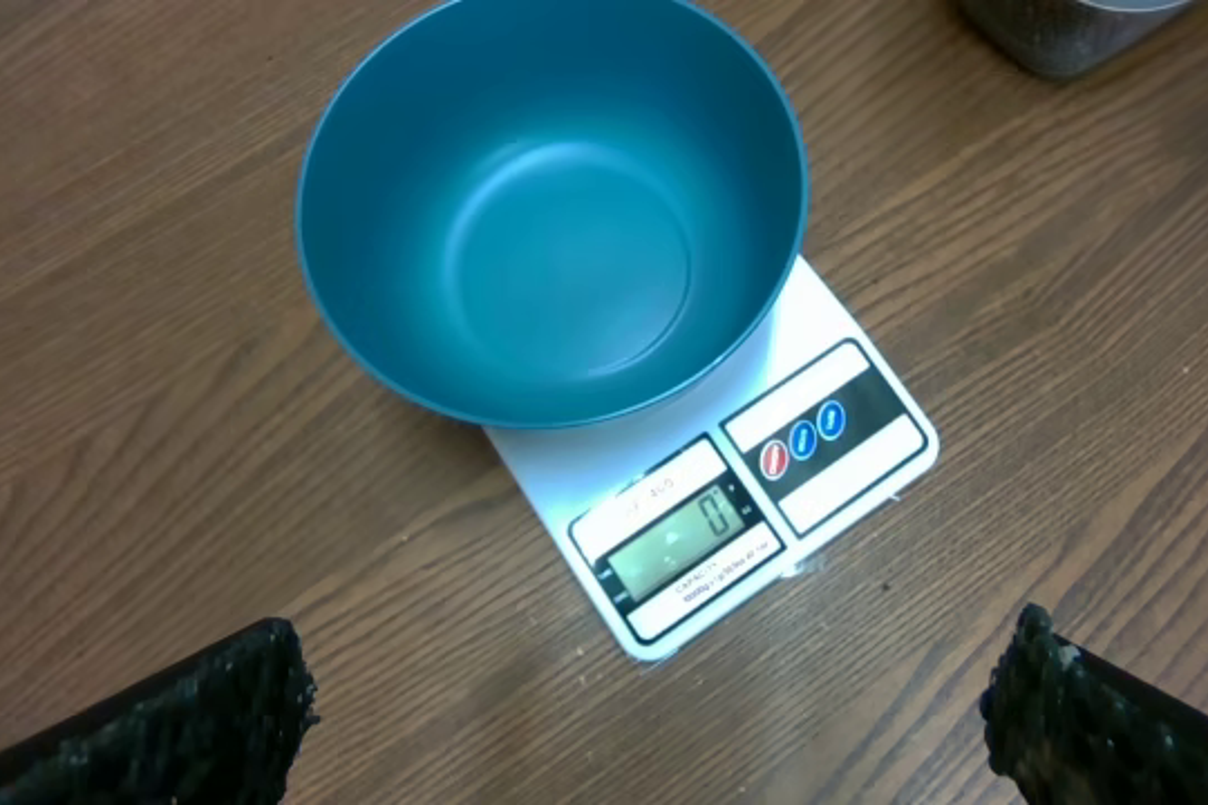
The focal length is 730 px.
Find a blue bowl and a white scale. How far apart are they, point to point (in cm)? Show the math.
Blue bowl: pixel (553, 193), depth: about 30.7 cm
White scale: pixel (692, 493), depth: about 29.0 cm
Difference across the image: about 13.7 cm
Depth difference = 30.7 - 29.0 = 1.7 cm
Straight-line distance = sqrt(difference across the image^2 + depth difference^2) = sqrt(13.7^2 + 1.7^2) = 13.8 cm
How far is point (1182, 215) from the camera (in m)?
0.339
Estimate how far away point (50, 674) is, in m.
0.294
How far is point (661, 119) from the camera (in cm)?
29.7
